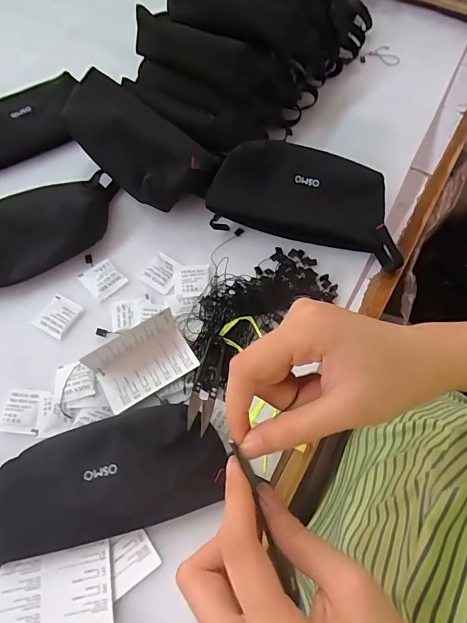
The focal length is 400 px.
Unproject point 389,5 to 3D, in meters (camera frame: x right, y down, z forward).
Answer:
(0.253, -0.496, 0.655)

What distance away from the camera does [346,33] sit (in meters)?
0.60

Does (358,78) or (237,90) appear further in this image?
(358,78)

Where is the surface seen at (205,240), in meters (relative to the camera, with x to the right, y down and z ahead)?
(-0.032, -0.082, 0.464)

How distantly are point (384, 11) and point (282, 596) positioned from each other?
2.640 ft

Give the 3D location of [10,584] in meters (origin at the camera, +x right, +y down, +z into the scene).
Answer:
(-0.172, 0.210, 0.312)

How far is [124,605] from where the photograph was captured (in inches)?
12.16

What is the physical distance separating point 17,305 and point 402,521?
0.40m

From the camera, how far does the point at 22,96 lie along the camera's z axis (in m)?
0.52

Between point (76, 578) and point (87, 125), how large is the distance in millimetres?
430

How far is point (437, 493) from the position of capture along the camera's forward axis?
10.50 inches

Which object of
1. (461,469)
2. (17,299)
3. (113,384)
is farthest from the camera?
(17,299)

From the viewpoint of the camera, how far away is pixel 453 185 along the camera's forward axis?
73.7 cm

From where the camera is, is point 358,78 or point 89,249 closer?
point 89,249

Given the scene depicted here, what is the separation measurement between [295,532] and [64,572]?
0.22 m

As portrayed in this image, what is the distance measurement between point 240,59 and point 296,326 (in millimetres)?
378

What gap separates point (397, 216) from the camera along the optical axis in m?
0.49

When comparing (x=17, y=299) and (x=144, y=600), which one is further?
(x=17, y=299)

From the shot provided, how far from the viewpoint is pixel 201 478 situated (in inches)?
12.86

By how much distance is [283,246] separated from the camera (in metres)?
0.45

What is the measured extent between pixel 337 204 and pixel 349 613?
1.198 ft

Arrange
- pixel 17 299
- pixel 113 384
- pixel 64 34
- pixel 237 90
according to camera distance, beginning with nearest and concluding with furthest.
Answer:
pixel 113 384, pixel 17 299, pixel 237 90, pixel 64 34

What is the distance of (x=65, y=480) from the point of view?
0.31 m
